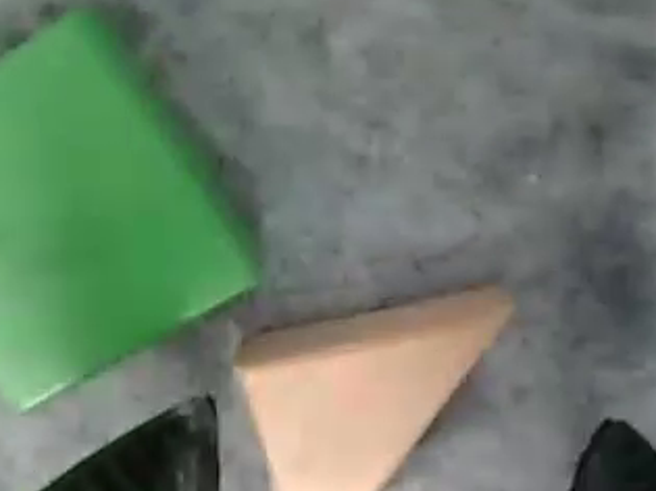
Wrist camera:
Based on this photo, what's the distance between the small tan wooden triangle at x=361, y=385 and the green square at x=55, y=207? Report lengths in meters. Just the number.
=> 0.041
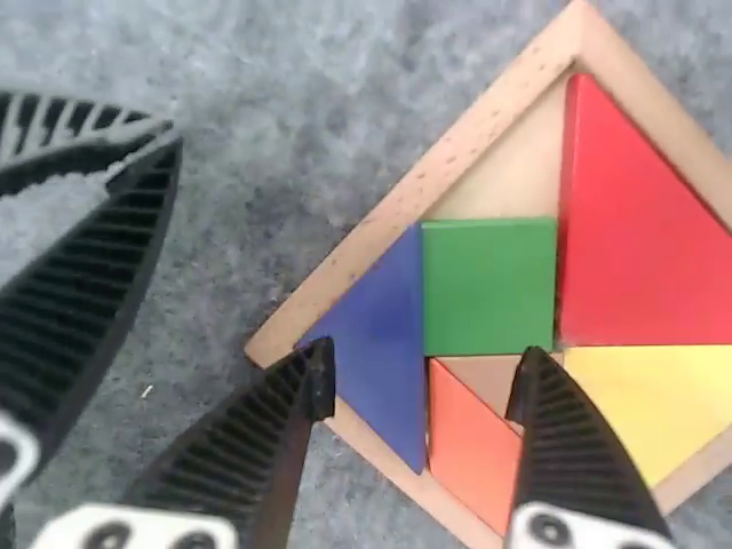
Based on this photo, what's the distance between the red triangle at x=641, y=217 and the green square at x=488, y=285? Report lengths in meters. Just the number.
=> 0.041
